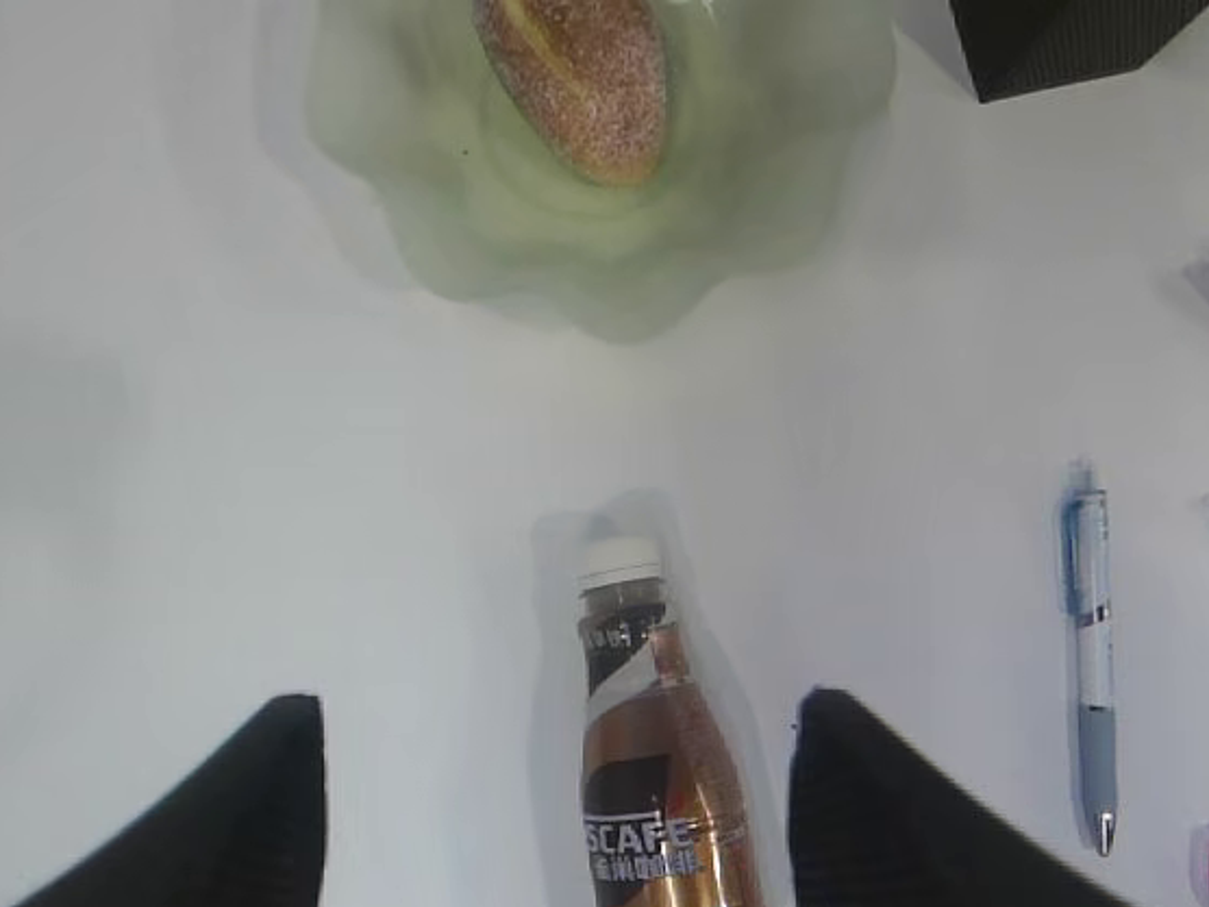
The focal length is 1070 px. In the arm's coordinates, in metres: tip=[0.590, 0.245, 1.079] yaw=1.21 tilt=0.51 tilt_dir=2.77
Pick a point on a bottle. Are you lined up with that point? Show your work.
Bottle: pixel (675, 871)
Going straight down, the gripper lands at: (537, 679)
Gap right in the picture ≈ 0.046 m
Gap up in the picture ≈ -0.061 m
Picture right, in the arm's axes = (cos(yaw), sin(yaw)) = (cos(1.21), sin(1.21)) = (0.353, 0.936)
Picture up, in the arm's axes = (-sin(yaw), cos(yaw)) = (-0.936, 0.353)
Move = gap right × picture right + gap up × picture up = 0.046 × (0.353, 0.936) + (-0.061) × (-0.936, 0.353) = (0.073, 0.022) m
Goal = tip + move = (0.590, 0.245) + (0.073, 0.022) = (0.663, 0.267) m
Length of the move = √(0.073² + 0.022²) = 0.076 m
Lined up (within 0.02 m)? 0.076 ≥ 0.02, so no
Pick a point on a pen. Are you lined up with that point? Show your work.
Pen: pixel (1086, 516)
Going straight down, the gripper lands at: (537, 679)
Gap right in the picture ≈ 0.214 m
Gap up in the picture ≈ 0.066 m
Picture right, in the arm's axes = (cos(yaw), sin(yaw)) = (cos(1.21), sin(1.21)) = (0.353, 0.936)
Picture up, in the arm's axes = (-sin(yaw), cos(yaw)) = (-0.936, 0.353)
Move = gap right × picture right + gap up × picture up = 0.214 × (0.353, 0.936) + 0.066 × (-0.936, 0.353) = (0.014, 0.224) m
Goal = tip + move = (0.590, 0.245) + (0.014, 0.224) = (0.604, 0.469) m
Length of the move = √(0.014² + 0.224²) = 0.224 m
Lined up (within 0.02 m)? 0.224 ≥ 0.02, so no
